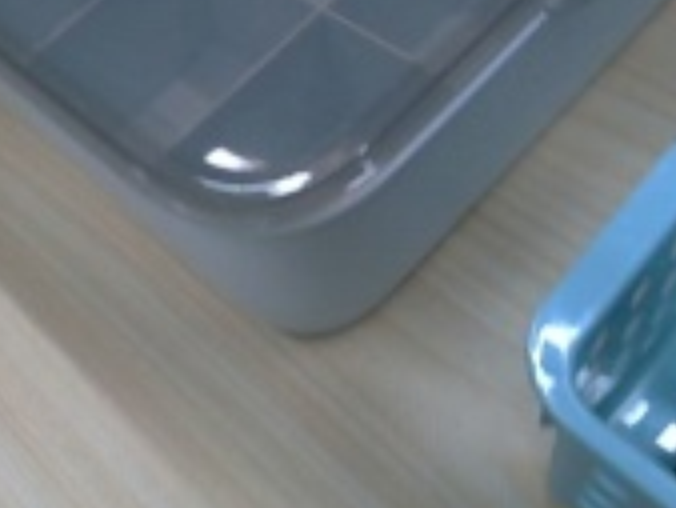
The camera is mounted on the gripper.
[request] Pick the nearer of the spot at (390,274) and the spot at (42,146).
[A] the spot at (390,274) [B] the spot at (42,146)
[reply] [A] the spot at (390,274)
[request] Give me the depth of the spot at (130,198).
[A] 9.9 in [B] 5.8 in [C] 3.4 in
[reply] [A] 9.9 in
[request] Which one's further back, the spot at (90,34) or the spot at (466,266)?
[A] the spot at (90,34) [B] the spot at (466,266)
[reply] [B] the spot at (466,266)
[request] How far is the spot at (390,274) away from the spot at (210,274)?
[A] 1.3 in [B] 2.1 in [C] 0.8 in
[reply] [B] 2.1 in
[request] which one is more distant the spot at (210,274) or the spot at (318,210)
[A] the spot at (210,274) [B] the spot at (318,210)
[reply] [A] the spot at (210,274)
